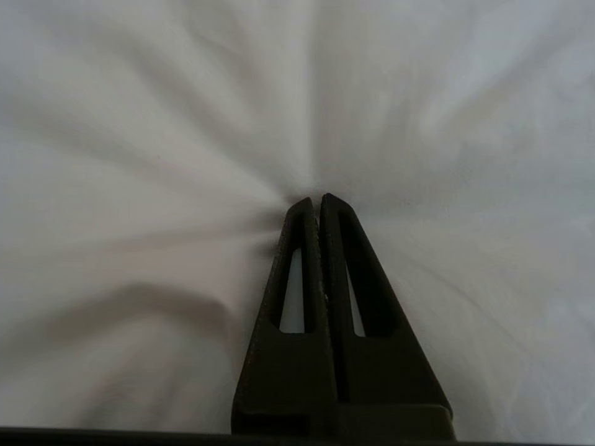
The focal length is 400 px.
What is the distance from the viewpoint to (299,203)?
0.129 meters

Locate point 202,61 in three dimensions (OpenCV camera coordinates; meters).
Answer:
(-0.031, -0.052, 0.130)

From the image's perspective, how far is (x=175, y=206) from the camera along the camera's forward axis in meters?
0.135

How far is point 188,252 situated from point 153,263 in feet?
0.039

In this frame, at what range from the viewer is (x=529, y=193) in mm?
142

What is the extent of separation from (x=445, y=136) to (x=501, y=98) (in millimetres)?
27

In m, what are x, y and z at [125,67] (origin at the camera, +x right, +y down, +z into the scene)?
(-0.056, -0.050, 0.129)

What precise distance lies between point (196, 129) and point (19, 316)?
8.2 cm

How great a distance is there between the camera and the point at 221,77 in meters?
0.131

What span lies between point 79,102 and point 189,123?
3.5cm

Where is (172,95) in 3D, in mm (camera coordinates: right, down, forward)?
(-41, -41, 131)

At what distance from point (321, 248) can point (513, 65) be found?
4.06 inches

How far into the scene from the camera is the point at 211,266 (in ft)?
0.441

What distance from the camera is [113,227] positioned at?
0.131 m

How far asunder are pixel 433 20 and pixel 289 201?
3.19 inches

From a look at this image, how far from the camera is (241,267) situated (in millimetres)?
135

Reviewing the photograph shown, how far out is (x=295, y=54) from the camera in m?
0.129

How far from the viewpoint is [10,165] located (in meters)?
0.130
